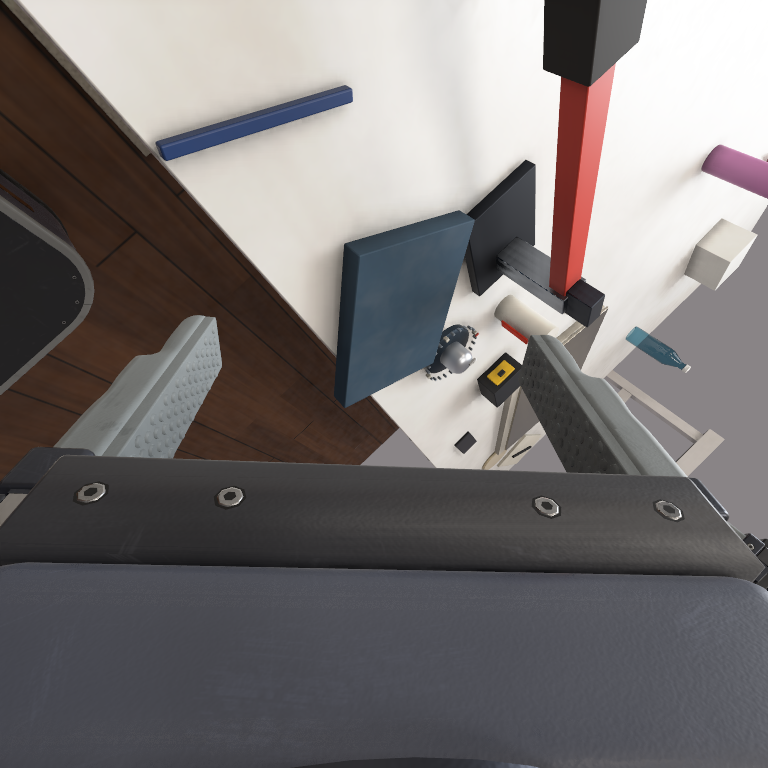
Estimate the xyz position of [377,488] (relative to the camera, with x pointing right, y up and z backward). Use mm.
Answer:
(-1, -17, -74)

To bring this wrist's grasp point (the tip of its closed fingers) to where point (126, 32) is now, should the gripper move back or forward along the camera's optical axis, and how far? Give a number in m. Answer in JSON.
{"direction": "forward", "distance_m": 0.131}

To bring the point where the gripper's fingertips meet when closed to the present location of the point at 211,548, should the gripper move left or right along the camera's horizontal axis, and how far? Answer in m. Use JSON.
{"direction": "left", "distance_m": 0.020}

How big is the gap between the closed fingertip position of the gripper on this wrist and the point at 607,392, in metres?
0.077

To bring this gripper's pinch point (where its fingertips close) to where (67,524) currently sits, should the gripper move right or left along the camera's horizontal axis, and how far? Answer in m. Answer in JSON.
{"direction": "left", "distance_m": 0.041}

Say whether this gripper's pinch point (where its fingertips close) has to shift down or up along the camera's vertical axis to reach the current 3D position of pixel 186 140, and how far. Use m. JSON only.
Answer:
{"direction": "up", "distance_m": 0.176}

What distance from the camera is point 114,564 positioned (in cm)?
6.0

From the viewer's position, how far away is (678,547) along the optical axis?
0.223 feet

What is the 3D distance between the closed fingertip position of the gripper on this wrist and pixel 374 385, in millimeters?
575

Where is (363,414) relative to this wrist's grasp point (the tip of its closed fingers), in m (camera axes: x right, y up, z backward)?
(-0.109, -0.180, -2.301)

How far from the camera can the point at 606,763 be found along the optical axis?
0.044 m

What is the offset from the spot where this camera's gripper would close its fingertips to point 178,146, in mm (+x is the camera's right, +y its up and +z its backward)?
(-155, 171, -183)

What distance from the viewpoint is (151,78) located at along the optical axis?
1.045 ft

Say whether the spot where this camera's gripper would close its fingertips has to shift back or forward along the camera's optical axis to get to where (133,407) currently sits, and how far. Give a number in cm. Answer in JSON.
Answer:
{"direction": "back", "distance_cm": 5.6}

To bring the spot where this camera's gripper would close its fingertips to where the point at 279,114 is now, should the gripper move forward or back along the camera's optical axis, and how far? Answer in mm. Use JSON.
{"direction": "forward", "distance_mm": 216}

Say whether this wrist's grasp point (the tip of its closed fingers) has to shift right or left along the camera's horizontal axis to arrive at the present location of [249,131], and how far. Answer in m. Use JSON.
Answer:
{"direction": "left", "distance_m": 0.108}

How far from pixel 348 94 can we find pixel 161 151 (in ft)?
0.571

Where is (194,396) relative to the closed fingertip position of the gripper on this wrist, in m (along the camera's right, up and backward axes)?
(-0.055, -0.016, 0.026)
